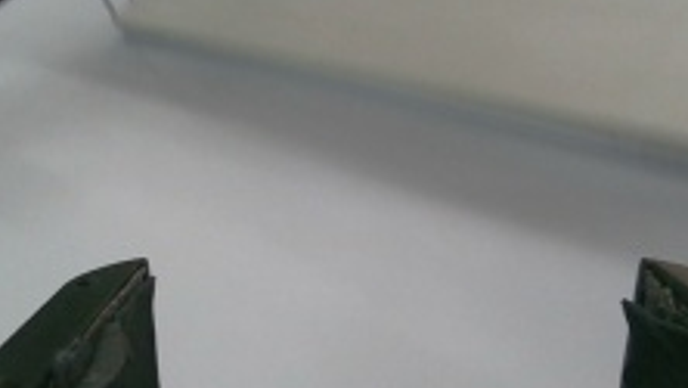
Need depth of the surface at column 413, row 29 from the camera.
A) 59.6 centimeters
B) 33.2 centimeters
B
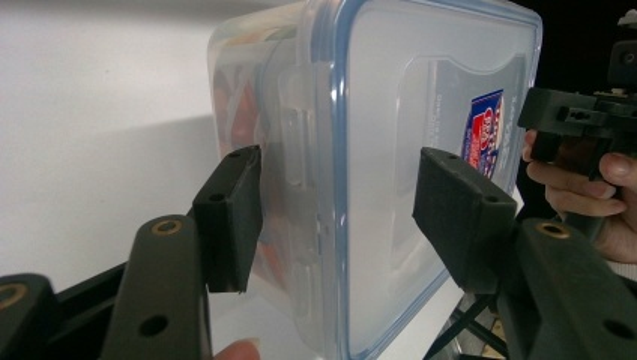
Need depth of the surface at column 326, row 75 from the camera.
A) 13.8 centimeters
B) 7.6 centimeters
B
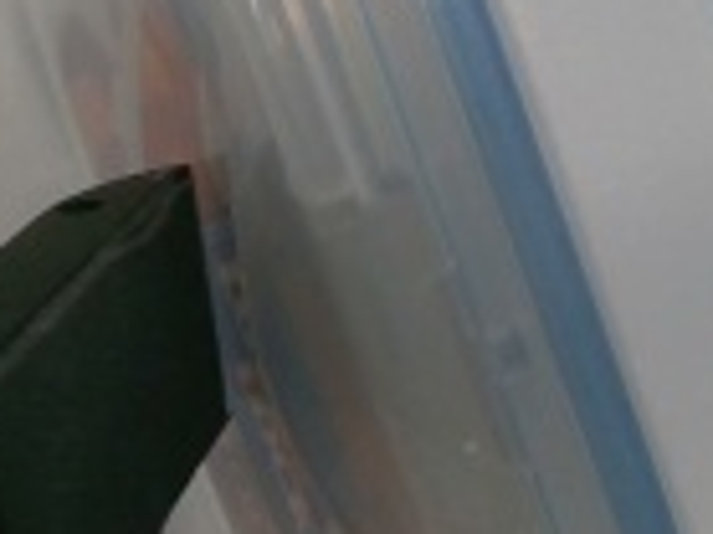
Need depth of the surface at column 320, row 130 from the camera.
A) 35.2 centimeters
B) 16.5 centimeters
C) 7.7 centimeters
C
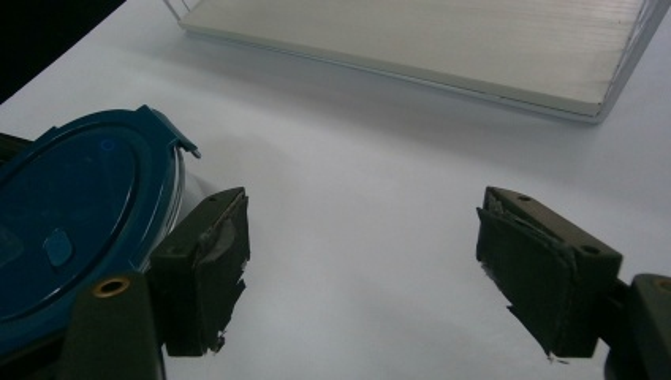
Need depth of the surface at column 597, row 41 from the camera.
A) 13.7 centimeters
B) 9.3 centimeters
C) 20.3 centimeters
C
